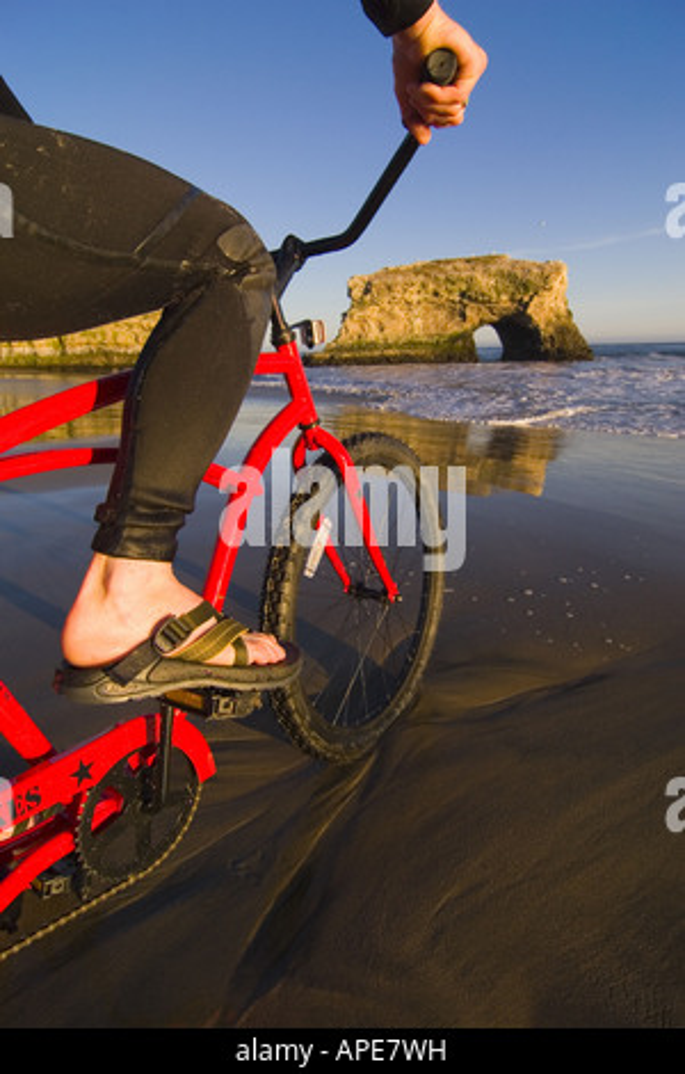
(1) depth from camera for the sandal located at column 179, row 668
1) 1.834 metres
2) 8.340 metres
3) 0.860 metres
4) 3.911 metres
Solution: 3) 0.860 metres
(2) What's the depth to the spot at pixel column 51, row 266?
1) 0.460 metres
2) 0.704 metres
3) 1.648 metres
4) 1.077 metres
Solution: 2) 0.704 metres
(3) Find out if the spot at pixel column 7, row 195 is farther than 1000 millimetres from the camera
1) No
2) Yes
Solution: 1) No
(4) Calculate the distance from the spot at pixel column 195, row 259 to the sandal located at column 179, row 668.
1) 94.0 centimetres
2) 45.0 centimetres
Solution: 2) 45.0 centimetres
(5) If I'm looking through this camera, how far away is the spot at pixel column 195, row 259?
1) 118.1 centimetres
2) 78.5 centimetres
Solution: 2) 78.5 centimetres
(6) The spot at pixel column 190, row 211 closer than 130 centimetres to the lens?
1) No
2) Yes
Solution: 2) Yes
